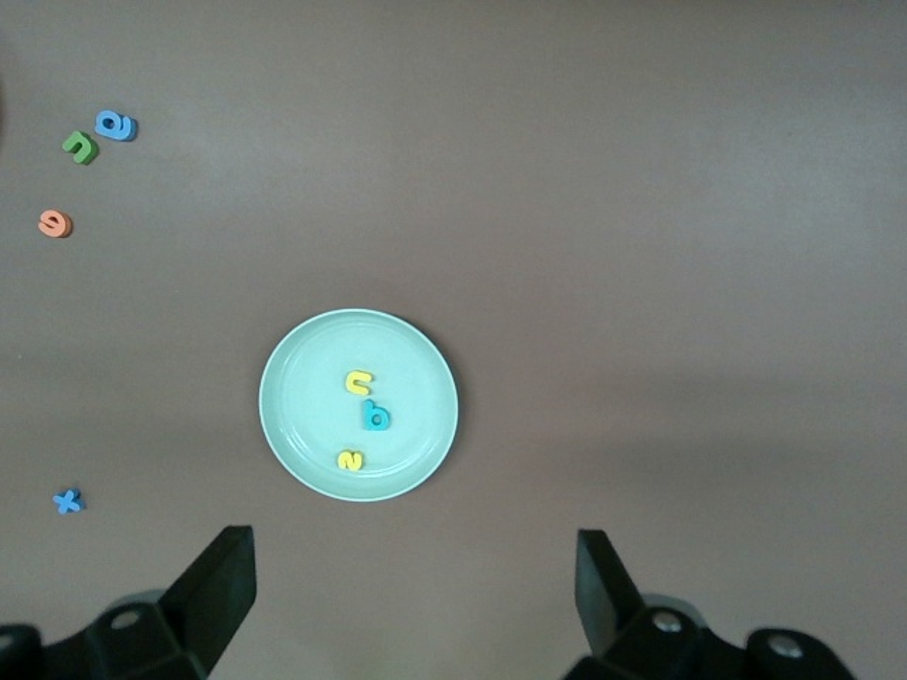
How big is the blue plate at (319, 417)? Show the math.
Real span ≈ 19.7 cm
Edges: (260, 405), (457, 405)
Apparent span = 457 - 260 = 197 px
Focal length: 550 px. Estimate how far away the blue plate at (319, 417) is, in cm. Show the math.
Distance = focal length · real span / apparent span = 550 · 19.7 / 197 = 55.0 cm
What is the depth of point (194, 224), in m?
0.542
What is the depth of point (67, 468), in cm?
59.2
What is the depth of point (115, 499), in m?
0.597
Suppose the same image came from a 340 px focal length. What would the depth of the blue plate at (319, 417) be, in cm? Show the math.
Distance = focal length · real span / apparent span = 340 · 19.7 / 197 = 34.0 cm
